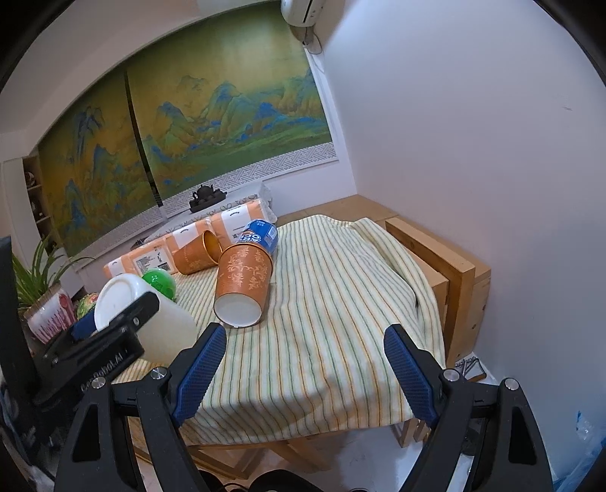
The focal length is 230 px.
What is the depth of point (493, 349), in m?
0.643
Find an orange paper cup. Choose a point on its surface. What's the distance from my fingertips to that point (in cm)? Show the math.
Where the fingertips would meet: at (305, 326), depth ≈ 12.9 cm
Orange paper cup: at (245, 265), depth ≈ 26.2 cm
Ahead = object depth - fingertip depth = 26.2 - 12.9 = 13.3 cm
Right of the fingertips ≈ -6.8 cm
Down from the fingertips ≈ -3.2 cm
Distance = √(ahead² + right² + down²) = √(13.3² + (-6.8)² + (-3.2)²) = 15.3 cm
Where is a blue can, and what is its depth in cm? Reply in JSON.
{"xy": [261, 233], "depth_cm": 36.3}
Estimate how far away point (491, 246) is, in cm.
59.1
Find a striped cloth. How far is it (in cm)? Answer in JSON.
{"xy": [312, 369], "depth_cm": 17.8}
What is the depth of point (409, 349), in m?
0.084
